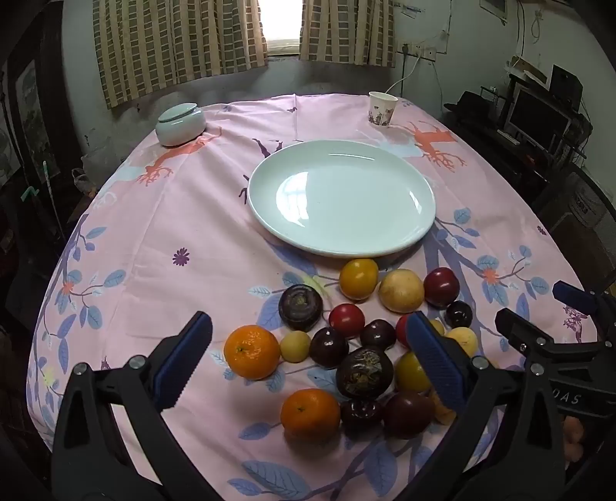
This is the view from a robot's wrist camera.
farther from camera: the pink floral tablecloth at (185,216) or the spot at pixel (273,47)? That's the spot at pixel (273,47).
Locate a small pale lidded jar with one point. (181,123)
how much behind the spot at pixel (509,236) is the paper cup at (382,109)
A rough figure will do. The paper cup at (382,109) is farther by 20 cm.
